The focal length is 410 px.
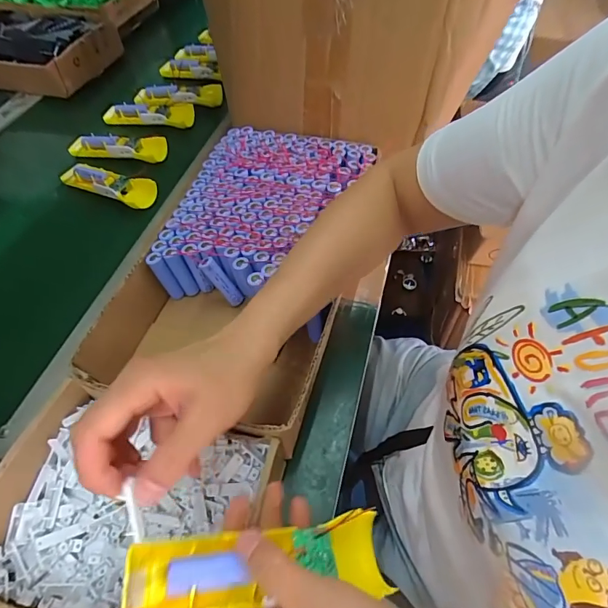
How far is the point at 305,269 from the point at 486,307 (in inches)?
5.44

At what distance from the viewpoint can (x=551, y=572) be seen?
0.199m

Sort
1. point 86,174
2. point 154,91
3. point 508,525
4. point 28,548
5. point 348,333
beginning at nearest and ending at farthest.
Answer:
1. point 508,525
2. point 28,548
3. point 348,333
4. point 86,174
5. point 154,91

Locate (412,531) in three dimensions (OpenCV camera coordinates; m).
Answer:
(0.110, 0.230, 0.422)

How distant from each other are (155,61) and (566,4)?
1.367 meters

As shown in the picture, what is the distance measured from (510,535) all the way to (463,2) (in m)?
0.502

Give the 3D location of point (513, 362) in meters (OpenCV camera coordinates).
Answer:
(0.122, 0.034, 0.242)

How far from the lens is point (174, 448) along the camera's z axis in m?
0.246

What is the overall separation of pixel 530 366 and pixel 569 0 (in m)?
1.714

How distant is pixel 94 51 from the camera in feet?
2.518

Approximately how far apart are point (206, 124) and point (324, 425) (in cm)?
58.4

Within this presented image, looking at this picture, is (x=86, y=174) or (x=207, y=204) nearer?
(x=207, y=204)

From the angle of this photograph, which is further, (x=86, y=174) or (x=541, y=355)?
(x=86, y=174)

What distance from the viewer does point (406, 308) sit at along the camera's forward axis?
137.2 centimetres

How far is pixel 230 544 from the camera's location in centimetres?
26.1

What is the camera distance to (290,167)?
53.3 cm

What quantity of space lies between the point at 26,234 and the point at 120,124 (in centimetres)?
25.0

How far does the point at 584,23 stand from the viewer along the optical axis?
55.58 inches

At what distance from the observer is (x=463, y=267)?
2.592 ft

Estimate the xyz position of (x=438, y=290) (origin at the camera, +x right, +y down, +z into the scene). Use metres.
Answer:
(0.455, -0.045, 1.403)

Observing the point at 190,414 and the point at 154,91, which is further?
the point at 154,91

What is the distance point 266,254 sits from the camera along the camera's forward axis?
46.0 centimetres

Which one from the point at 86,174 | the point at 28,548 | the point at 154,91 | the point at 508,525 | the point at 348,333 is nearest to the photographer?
the point at 508,525
